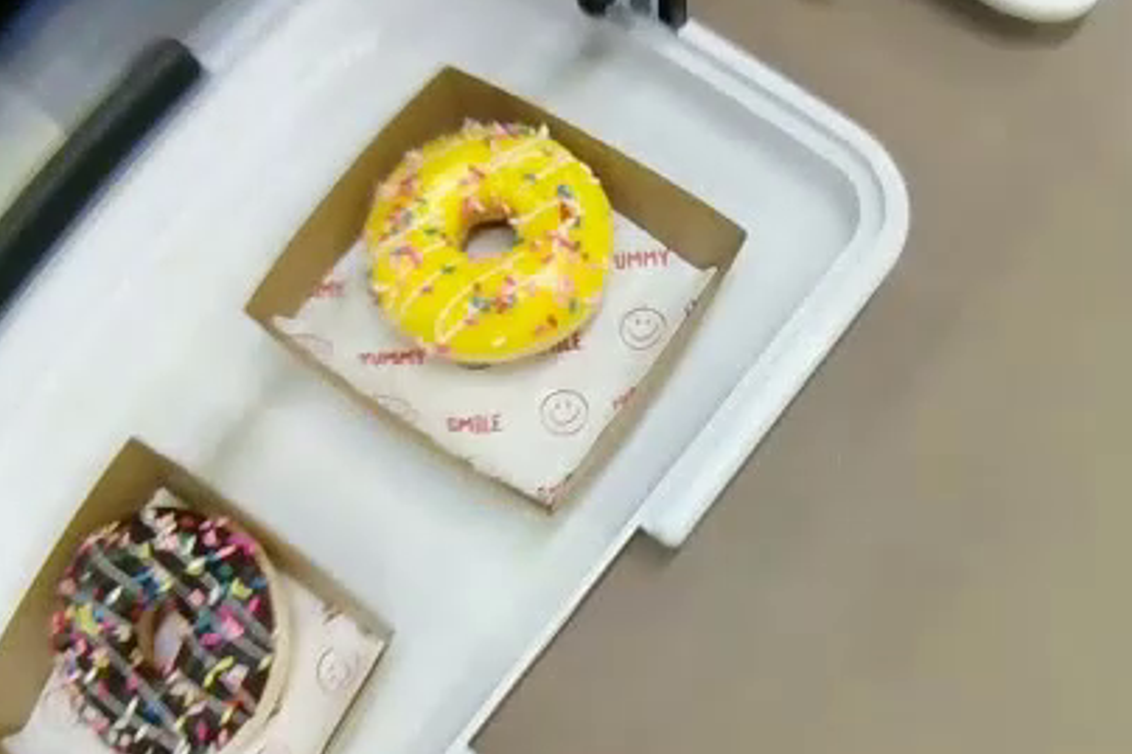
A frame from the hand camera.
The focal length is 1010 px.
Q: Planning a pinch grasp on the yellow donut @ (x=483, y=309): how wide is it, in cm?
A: Roughly 9.1 cm.
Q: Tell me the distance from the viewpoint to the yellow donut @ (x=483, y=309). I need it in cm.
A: Maybe 34.9 cm.
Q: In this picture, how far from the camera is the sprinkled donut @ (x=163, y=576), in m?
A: Looks like 0.325 m.
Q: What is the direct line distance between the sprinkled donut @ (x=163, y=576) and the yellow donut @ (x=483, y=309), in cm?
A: About 14.6 cm, straight-line.
